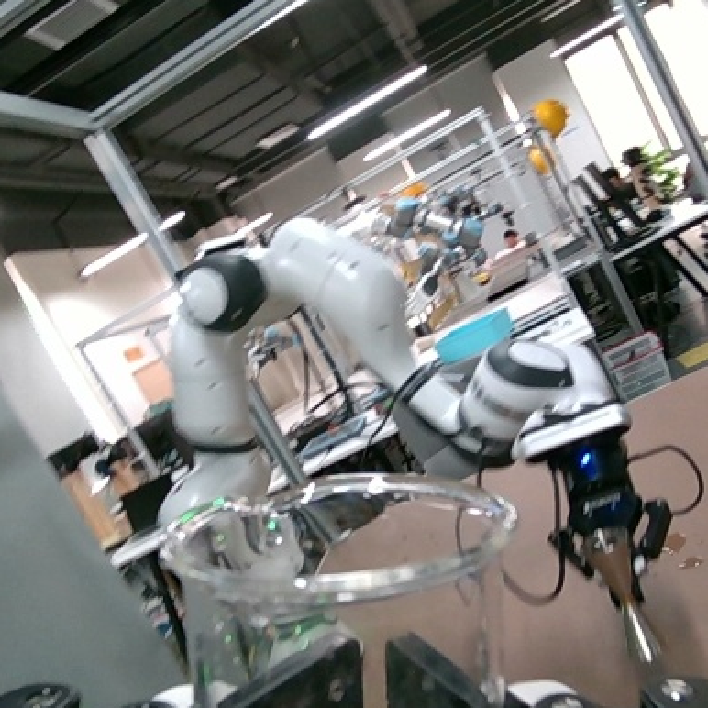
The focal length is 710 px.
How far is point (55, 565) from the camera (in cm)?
177.6
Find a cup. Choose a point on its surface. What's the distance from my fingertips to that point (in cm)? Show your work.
Where the fingertips would meet: pixel (379, 641), depth ~ 16.4 cm
Cup: pixel (345, 595), depth ~ 9.1 cm
Forward = object depth - fingertip depth = 9.1 - 16.4 = -7.3 cm
Right of the fingertips ~ 0.1 cm
Down from the fingertips ~ -3.3 cm
Straight-line distance = sqrt(forward**2 + right**2 + down**2) = sqrt((-7.3)**2 + 0.1**2 + (-3.3)**2) = 8.0 cm
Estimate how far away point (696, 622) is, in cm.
82.0
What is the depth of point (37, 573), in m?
1.71
